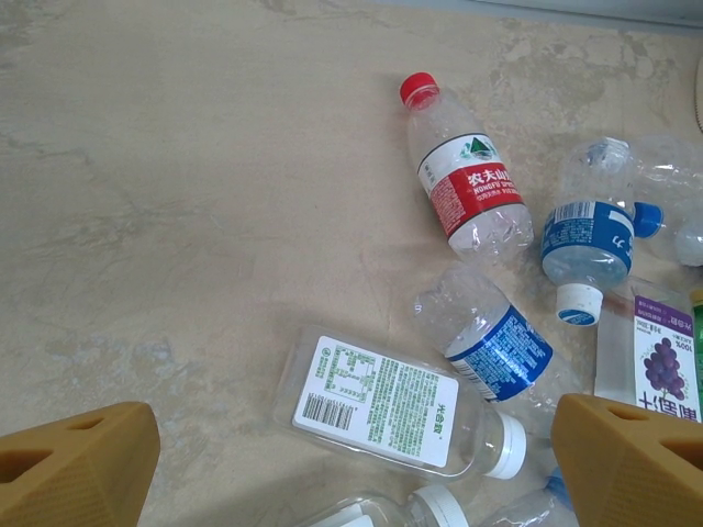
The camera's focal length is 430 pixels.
Is the tool tip left of the red-capped bottle at pixel (x=467, y=187)?

yes

In this wrist-cam shot, is the white label at pixel (x=380, y=401) on the left or the right side of the fingers?

right

How much left-right adjustment before the fingers are lined up with the squat blue-labelled bottle at pixel (x=588, y=236) (mm)?

right: 178 millimetres

Along the line the hand is pointing, how far ahead of the fingertips does the squat blue-labelled bottle at pixel (x=588, y=236) lie (mm)?

226 millimetres

would 250 millimetres of forward travel leave the gripper short of the white label at pixel (x=380, y=401)

no

